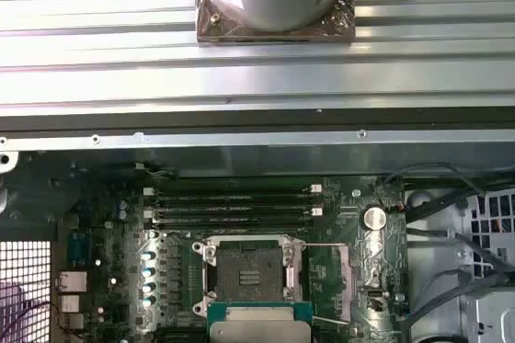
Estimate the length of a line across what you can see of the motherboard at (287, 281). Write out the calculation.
True size ≈ 28.1 cm
Endpoints: (87, 281), (406, 281)
Size in the image = 406 - 87 = 319 px
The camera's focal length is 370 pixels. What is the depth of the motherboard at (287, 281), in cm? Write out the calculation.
Depth = focal length · true size / size in the image = 370 · 28.1 / 319 = 32.6 cm
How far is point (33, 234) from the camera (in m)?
0.27
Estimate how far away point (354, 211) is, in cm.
33.3
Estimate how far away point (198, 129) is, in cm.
18.9
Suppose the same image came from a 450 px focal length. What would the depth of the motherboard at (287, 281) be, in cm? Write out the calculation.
Depth = focal length · true size / size in the image = 450 · 28.1 / 319 = 39.6 cm
